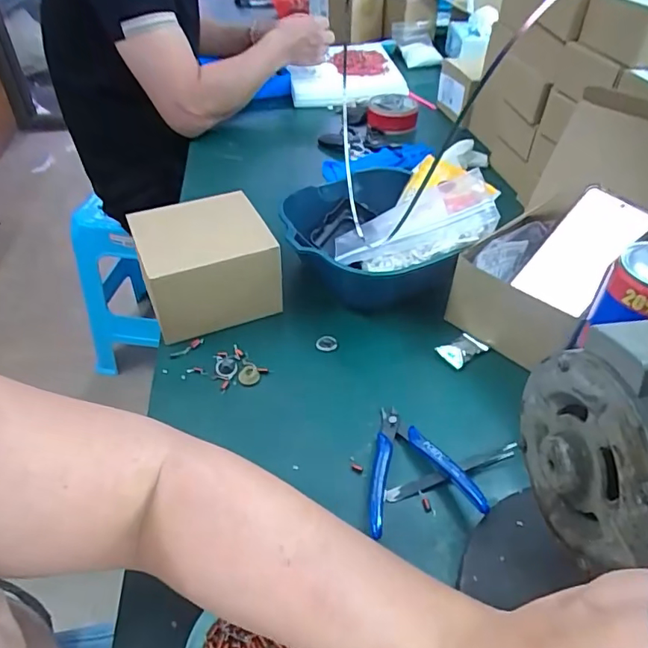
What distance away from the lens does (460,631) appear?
8.78 inches

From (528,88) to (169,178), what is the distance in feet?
1.993

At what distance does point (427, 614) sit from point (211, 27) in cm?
127.0

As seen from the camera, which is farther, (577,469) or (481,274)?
(481,274)

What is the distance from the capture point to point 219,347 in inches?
20.69

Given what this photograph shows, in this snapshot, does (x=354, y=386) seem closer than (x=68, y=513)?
No

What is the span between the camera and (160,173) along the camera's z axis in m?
0.928

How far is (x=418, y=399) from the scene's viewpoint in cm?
49.3

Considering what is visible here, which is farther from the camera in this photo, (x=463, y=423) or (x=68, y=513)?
(x=463, y=423)

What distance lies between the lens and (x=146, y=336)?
4.497 ft

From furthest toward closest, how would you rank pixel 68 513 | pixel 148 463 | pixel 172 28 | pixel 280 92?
pixel 280 92 > pixel 172 28 > pixel 148 463 > pixel 68 513

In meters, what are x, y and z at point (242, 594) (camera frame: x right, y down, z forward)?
(-0.042, 0.139, 0.262)

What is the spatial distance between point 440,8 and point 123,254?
3.224 ft

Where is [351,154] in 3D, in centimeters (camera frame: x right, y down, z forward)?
(4.6, -28.2, 85.7)

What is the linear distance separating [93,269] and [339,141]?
2.376 ft

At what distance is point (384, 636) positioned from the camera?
0.235 m

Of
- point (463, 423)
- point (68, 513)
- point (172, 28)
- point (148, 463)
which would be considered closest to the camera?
point (68, 513)

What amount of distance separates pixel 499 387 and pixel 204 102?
63.0cm

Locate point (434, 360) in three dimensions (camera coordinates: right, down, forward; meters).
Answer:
(0.111, 0.037, 0.516)

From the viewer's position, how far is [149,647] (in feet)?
1.057

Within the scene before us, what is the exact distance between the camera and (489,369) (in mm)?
511

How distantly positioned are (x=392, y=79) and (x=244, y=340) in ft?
2.503

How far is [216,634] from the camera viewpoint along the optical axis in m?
0.318
